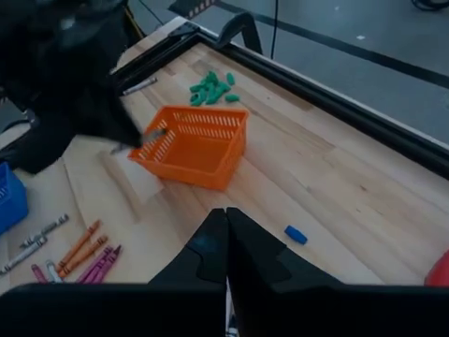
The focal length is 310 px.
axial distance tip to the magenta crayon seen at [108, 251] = 256 mm
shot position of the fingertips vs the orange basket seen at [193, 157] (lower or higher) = lower
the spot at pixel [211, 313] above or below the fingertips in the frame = below
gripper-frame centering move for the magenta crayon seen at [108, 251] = 129 mm left, 196 mm down
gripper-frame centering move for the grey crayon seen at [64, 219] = 223 mm left, 193 mm down
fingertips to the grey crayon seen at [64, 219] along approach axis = 338 mm
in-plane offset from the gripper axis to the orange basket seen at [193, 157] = 13 mm left, 93 mm down
